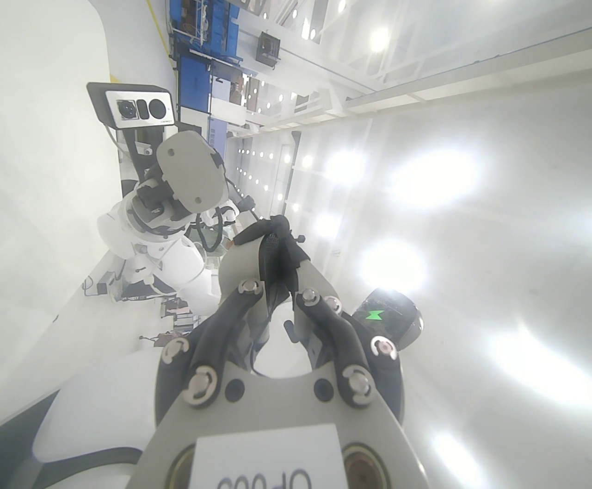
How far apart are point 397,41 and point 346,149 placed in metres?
2.093

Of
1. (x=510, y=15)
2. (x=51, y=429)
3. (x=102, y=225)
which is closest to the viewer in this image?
(x=102, y=225)

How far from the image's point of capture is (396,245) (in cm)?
439.6

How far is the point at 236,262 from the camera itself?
11.8 cm

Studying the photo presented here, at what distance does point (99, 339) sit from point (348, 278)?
4.671 m

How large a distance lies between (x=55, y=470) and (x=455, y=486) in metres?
5.826

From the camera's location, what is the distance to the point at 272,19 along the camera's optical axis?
4.358 metres

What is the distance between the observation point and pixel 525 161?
9.945 feet

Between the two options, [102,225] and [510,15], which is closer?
[102,225]

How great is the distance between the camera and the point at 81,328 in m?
1.918

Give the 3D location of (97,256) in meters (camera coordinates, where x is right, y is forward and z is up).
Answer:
(-0.509, 0.560, -0.037)

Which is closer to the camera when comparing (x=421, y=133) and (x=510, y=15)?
(x=510, y=15)

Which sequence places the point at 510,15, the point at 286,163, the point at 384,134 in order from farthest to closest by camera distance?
the point at 286,163 → the point at 384,134 → the point at 510,15

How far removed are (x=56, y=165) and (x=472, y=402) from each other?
216.37 inches

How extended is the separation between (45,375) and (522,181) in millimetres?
5787

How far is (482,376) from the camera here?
11.097 ft

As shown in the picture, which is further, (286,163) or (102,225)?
(286,163)

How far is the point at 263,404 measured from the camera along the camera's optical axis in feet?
0.198

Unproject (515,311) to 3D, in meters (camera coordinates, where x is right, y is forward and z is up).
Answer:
(3.487, 3.112, -1.042)

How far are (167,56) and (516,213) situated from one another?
6801 mm

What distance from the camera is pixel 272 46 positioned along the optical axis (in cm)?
432.8

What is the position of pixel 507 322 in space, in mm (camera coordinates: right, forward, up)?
(3432, 3184, -1237)

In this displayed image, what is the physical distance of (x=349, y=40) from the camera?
15.134 ft
